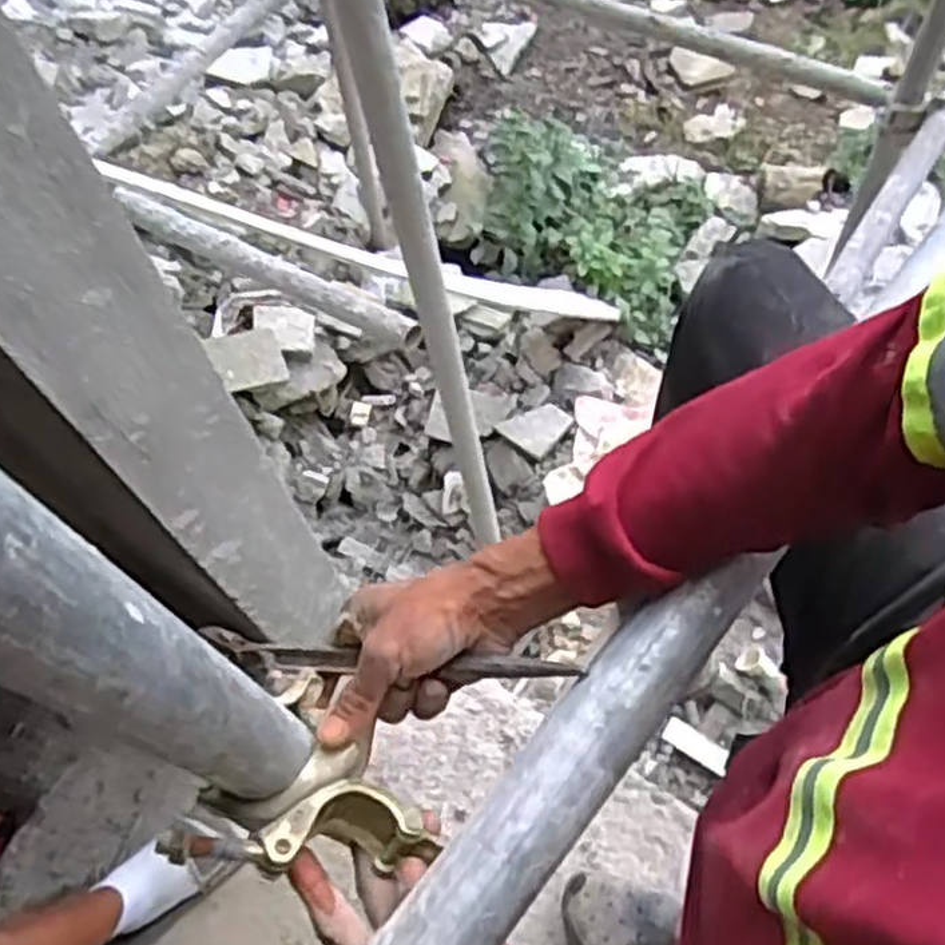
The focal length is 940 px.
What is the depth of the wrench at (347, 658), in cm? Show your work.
Edge pixels: (217, 648), (579, 678)
Actual size across the view ≈ 21.1 cm
Size in pixels = sqrt((579 - 217)^2 + (678 - 648)^2) = 363 px
Depth = focal length * actual size / size in pixels = 940 * 21.1 / 363 = 54.6 cm
